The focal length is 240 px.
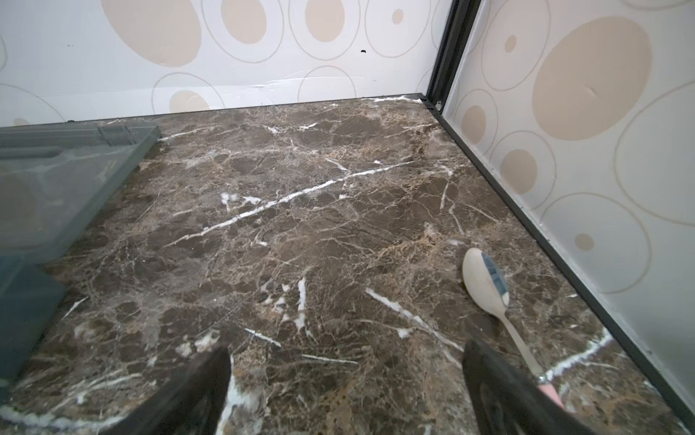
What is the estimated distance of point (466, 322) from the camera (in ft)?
0.63

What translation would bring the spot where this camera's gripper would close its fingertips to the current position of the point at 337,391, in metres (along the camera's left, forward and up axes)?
(0.006, 0.067, -0.059)

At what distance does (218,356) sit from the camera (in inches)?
3.46

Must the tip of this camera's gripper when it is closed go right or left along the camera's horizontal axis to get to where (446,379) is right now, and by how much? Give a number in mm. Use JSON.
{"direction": "right", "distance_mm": 69}

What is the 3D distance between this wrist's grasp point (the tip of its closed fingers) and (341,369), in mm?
90

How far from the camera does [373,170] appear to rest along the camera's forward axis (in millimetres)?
297

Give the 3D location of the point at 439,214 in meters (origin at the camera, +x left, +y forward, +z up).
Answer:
(-0.097, 0.259, 0.001)

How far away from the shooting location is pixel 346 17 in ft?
1.18

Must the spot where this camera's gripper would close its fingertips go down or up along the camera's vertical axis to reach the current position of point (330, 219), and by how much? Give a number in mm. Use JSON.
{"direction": "up", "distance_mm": 47}

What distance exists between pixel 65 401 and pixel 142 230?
0.413 feet

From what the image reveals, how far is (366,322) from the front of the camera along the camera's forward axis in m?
0.19

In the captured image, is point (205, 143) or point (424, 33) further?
point (424, 33)

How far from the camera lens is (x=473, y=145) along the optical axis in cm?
40.9

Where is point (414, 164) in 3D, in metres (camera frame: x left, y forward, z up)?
(-0.084, 0.307, 0.061)

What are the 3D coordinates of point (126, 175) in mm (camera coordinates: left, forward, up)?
(231, 254, 39)

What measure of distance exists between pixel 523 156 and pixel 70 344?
484mm

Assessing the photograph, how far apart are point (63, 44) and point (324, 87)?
341 mm

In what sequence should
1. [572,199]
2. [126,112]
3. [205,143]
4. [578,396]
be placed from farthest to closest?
[126,112] → [205,143] → [572,199] → [578,396]

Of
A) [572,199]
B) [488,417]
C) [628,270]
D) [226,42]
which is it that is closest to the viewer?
[488,417]

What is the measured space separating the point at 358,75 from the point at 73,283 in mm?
428

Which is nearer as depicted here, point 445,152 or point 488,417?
point 488,417

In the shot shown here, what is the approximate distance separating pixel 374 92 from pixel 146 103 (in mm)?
368

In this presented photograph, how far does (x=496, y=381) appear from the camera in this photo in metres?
0.07

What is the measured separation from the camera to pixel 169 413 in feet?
0.21

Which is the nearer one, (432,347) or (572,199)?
(432,347)

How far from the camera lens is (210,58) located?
1.174 ft

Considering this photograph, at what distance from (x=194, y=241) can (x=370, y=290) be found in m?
0.17
